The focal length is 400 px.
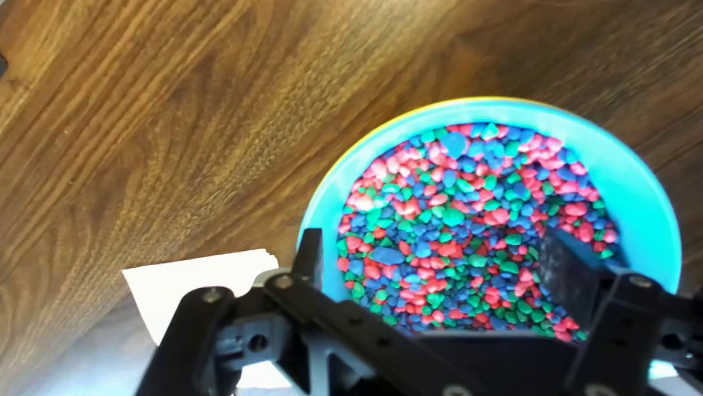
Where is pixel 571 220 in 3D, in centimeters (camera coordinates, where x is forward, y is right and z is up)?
(20.7, 11.2, -1.1)

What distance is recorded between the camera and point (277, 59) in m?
0.236

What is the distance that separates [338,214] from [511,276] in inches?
3.94

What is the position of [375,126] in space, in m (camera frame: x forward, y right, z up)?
(0.244, 0.013, 0.045)

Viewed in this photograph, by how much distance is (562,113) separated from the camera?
160 mm

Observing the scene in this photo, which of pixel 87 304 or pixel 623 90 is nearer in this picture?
pixel 623 90

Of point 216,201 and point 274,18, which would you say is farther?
point 216,201

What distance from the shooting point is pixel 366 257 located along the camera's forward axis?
0.231 metres

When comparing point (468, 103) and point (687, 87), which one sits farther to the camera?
point (687, 87)

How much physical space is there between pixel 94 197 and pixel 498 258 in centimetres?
27.7

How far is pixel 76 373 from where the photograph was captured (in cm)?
36.9

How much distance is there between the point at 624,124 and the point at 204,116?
0.813 feet

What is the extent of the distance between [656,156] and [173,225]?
31.0 cm

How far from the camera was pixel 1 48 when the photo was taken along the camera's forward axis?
10.10 inches

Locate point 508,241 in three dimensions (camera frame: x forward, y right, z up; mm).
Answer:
(213, 81, -22)

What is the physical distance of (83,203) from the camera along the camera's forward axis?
0.294 m

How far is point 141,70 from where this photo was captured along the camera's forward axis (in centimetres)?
25.0

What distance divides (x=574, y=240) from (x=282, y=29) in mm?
184

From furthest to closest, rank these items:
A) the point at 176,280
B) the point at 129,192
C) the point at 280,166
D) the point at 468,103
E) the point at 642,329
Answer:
the point at 176,280
the point at 129,192
the point at 280,166
the point at 468,103
the point at 642,329

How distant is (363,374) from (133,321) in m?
0.320

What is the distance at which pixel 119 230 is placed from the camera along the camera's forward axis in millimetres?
299

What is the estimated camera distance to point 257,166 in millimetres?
264

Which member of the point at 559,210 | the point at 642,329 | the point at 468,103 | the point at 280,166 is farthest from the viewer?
the point at 280,166
